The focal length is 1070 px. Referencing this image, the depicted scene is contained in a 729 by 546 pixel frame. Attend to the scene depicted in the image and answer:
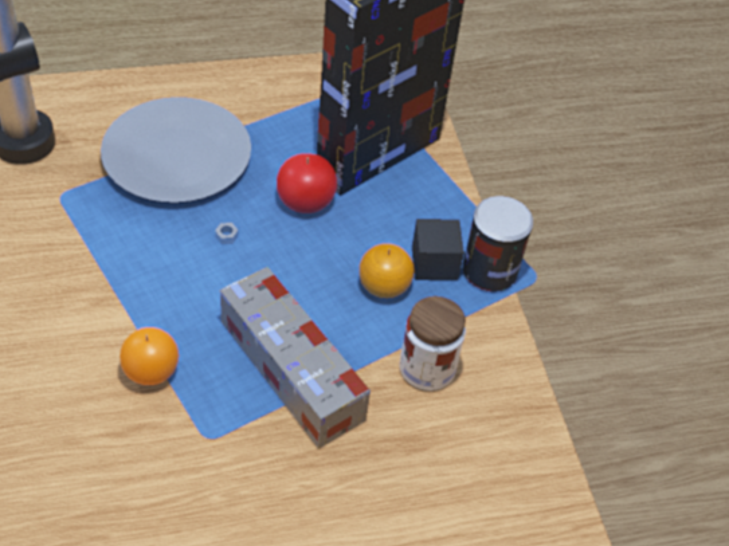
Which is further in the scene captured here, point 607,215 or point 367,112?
point 607,215

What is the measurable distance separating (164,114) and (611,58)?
1.596 m

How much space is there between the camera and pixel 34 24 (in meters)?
2.700

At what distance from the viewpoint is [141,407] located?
4.095 ft

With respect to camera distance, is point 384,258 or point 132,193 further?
point 132,193

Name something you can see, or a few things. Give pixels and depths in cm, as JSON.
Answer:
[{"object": "cube", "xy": [436, 250], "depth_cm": 135.6}, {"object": "jar", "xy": [432, 342], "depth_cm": 121.5}, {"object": "plate", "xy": [176, 149], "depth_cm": 150.7}, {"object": "box", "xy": [390, 58], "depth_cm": 134.3}]

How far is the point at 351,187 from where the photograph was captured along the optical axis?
1.482 m

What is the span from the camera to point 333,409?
46.67 inches

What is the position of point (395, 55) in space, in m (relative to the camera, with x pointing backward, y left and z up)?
(-1.347, -0.039, 0.274)

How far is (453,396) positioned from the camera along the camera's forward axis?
1289mm

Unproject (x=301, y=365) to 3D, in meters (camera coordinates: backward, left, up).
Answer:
(-1.219, 0.072, -0.105)

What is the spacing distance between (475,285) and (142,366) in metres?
0.439

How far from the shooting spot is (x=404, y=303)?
4.496ft

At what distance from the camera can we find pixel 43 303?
1330 millimetres

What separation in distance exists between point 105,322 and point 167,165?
27.2cm

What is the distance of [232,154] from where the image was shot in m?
1.498

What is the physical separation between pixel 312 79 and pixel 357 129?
0.863 ft

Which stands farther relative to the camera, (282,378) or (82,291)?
(82,291)
